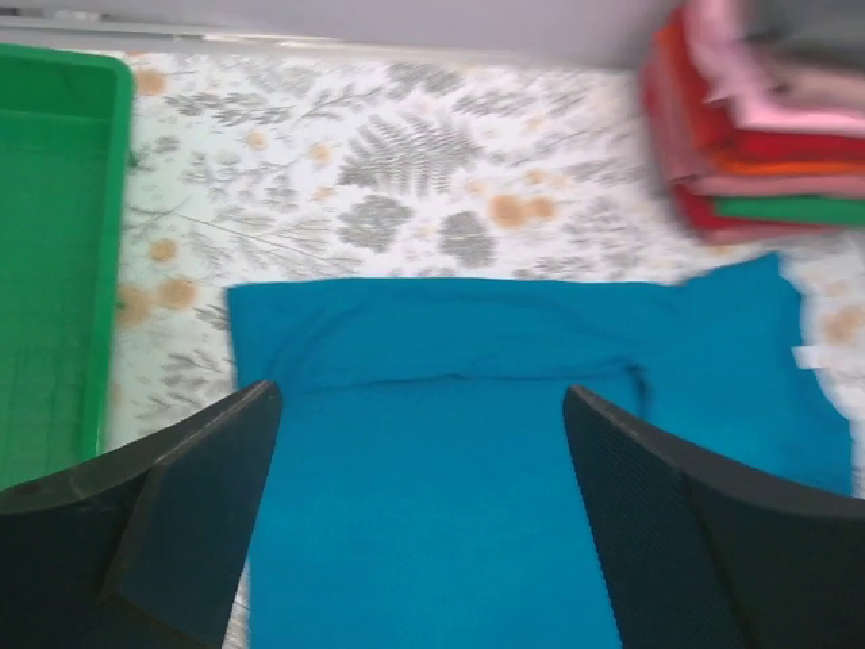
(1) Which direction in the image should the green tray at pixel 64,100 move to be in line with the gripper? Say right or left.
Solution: right
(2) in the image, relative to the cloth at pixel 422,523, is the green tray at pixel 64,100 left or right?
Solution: left
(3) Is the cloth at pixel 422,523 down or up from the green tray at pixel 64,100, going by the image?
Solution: down
